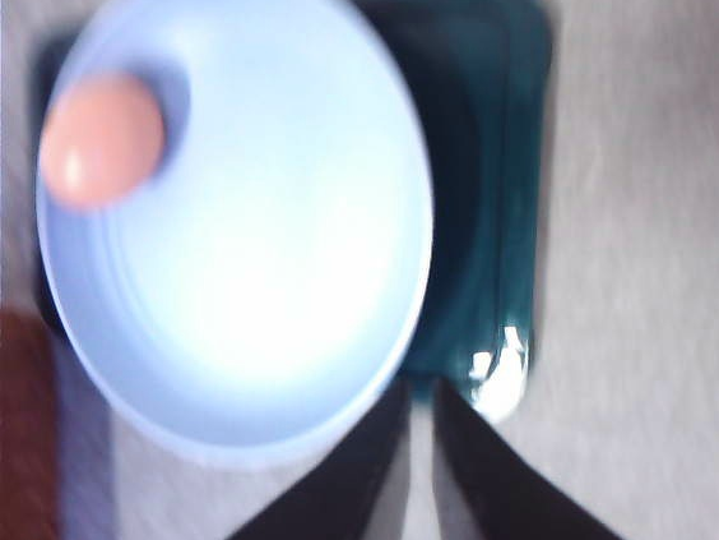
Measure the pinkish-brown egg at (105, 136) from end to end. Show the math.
True size ≈ 5.3 cm
Opposite edges: (43, 176), (157, 104)
Apparent size = √((157 − 43)² + (176 − 104)²) = 135 px
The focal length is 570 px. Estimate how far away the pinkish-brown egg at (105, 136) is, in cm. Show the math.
Distance from the camera = focal length × true size ÷ apparent size = 570 × 5.3 ÷ 135 = 22.4 cm
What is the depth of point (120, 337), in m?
0.264
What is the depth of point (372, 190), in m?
0.224
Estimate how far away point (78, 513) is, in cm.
31.6
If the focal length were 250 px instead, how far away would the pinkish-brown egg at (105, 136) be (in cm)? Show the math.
Distance from the camera = focal length × true size ÷ apparent size = 250 × 5.3 ÷ 135 = 9.8 cm
